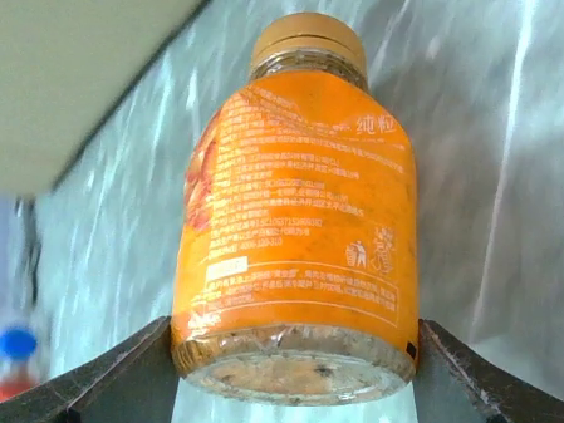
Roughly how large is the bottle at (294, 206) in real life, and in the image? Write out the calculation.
Physical span ≈ 12.0 cm
Endpoints: (294, 14), (294, 404)
Span in pixels = 404 - 14 = 390 px
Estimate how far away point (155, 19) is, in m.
0.315
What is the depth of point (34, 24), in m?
0.302
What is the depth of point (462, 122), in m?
0.171
